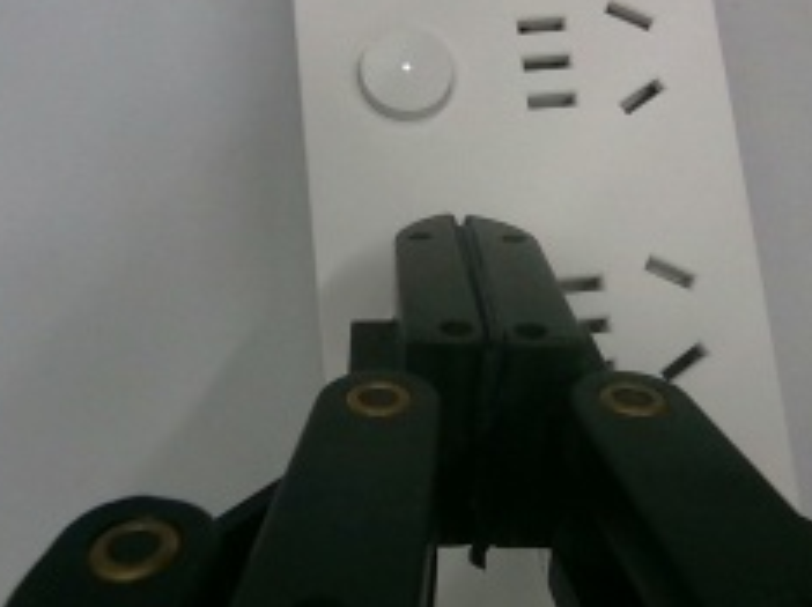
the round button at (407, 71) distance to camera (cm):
12
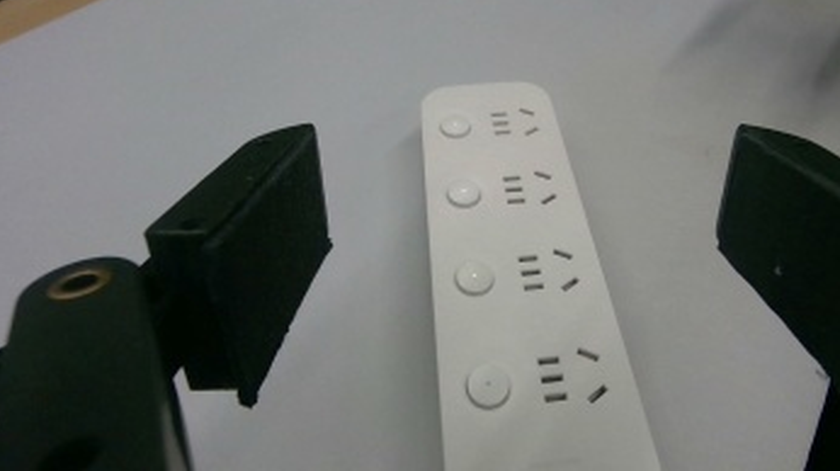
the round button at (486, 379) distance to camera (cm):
18
